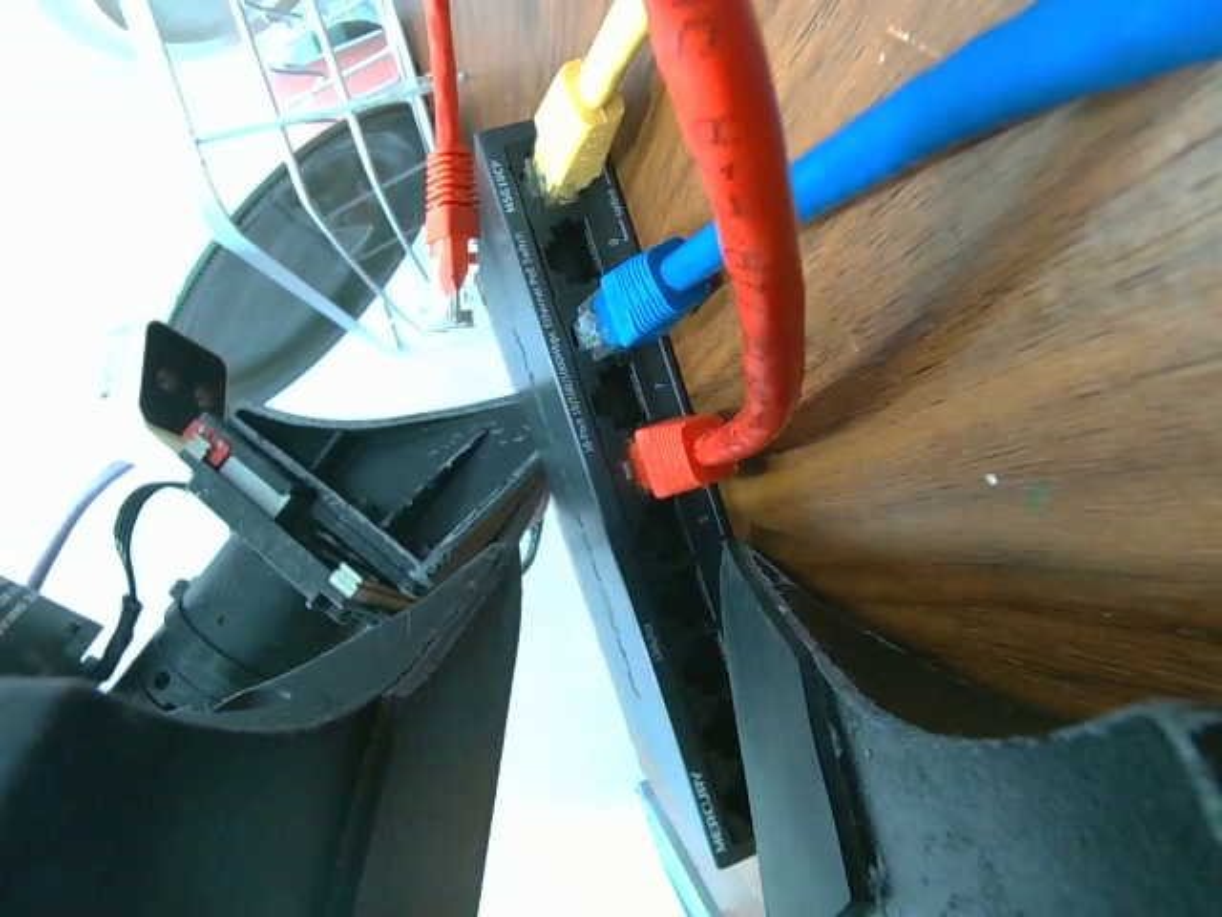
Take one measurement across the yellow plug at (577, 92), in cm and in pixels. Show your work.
Physical size ≈ 1.2 cm
Edges: (552, 83), (624, 111)
Size in pixels = √((624 − 552)² + (111 − 83)²) = 77 px
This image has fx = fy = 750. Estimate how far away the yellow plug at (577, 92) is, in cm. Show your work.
Distance from the camera = focal length × physical size / size in pixels = 750 × 1.2 / 77 = 11.7 cm
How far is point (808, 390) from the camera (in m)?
0.102
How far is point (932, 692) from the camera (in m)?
0.076
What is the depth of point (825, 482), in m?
0.106
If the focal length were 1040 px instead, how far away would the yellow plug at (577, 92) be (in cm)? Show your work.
Distance from the camera = focal length × physical size / size in pixels = 1040 × 1.2 / 77 = 16.2 cm
